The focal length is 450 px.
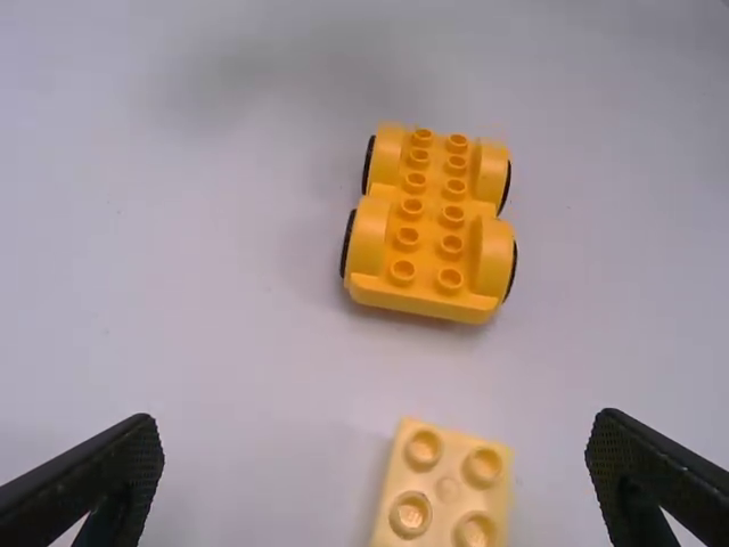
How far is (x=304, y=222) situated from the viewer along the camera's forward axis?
0.193 metres

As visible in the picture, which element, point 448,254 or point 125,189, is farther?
point 125,189

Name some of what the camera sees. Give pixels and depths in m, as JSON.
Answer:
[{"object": "small block", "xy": [444, 489], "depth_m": 0.113}]

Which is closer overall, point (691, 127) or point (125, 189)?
point (125, 189)

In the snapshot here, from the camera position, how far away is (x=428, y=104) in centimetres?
26.2

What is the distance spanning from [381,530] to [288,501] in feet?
0.107

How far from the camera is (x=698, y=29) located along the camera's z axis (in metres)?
0.374

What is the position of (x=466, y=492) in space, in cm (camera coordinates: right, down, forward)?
(2.4, 5.6, 11.5)

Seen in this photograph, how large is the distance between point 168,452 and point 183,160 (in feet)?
0.449

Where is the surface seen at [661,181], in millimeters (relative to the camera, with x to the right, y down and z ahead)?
(155, -52, 238)

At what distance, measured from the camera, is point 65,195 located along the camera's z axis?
0.620ft

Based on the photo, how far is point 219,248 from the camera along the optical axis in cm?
18.0

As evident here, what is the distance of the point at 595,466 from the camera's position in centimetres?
9.3

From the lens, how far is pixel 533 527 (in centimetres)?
12.8

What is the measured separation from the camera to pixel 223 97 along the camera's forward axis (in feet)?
0.803

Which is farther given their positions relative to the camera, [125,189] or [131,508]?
[125,189]

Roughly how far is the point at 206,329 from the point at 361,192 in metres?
0.095
